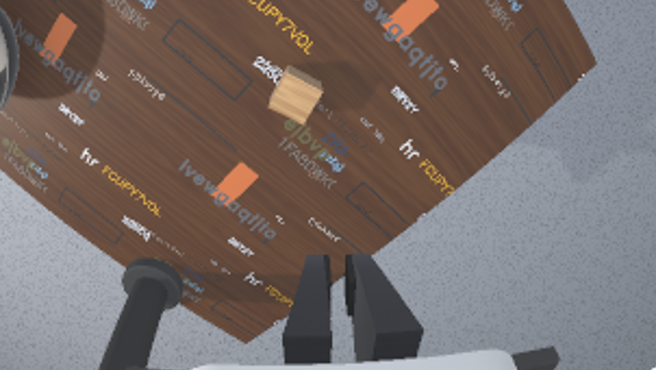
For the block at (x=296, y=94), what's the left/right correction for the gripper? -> The off-center distance of the block at (x=296, y=94) from the gripper centerline is 0.7 in to the left.
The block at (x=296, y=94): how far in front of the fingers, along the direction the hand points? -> Ignoring sideways offset, the block at (x=296, y=94) is ahead of the fingertips along the gripper's axis by 9.8 in.
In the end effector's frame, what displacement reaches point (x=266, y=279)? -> I can touch point (x=266, y=279) with my fingertips by moving 2.3 in to the left, 10.6 in down and 11.5 in forward.
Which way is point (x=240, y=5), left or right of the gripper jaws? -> With the gripper as reference, point (x=240, y=5) sits to the left.
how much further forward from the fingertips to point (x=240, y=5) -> The forward distance from the fingertips along the tool axis to point (x=240, y=5) is 11.3 in.
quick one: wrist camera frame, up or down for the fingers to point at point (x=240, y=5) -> To point straight at point (x=240, y=5), the robot's hand shifts in its camera picture up.
